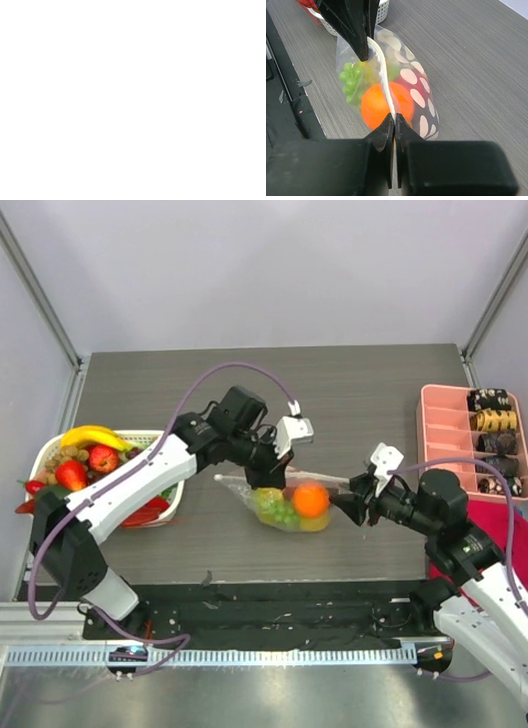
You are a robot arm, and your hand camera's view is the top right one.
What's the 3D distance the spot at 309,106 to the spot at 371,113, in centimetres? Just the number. 24.3
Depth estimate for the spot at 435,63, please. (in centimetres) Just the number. 43.6
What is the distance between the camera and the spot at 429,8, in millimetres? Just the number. 540
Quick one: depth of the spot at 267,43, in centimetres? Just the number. 46.0
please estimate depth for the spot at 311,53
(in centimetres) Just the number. 44.3
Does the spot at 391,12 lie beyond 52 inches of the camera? no
